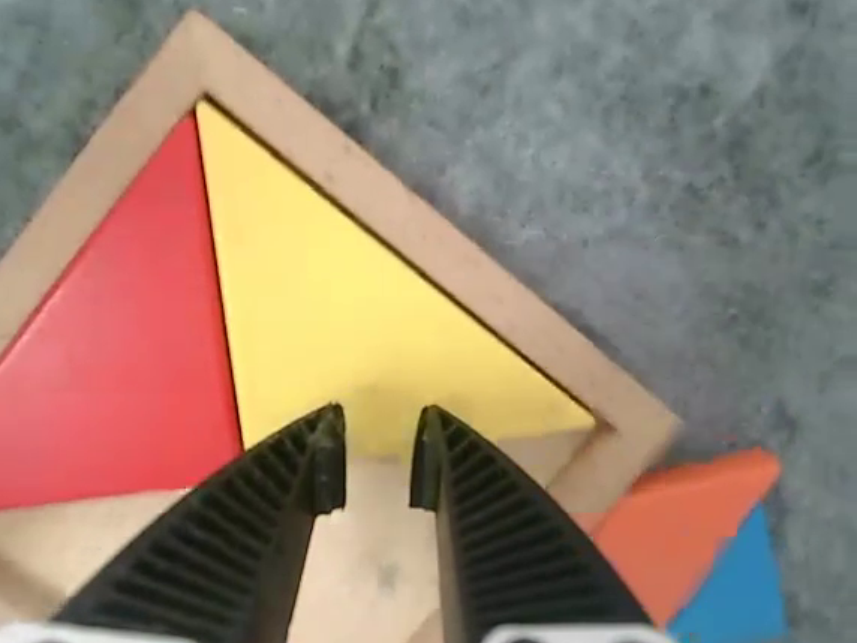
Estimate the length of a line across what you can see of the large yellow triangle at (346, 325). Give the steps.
Actual span ≈ 4.5 cm
Edge pixels: (249, 444), (400, 260)
Apparent span = √((400 - 249)² + (444 - 260)²) = 238 px
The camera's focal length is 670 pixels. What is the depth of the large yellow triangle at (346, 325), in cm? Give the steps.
Depth = focal length · actual span / apparent span = 670 · 4.5 / 238 = 12.7 cm
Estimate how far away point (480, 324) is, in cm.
13.0
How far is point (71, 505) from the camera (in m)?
0.14
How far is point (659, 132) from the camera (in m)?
0.14
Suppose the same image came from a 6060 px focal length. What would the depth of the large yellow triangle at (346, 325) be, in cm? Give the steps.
Depth = focal length · actual span / apparent span = 6060 · 4.5 / 238 = 114.6 cm
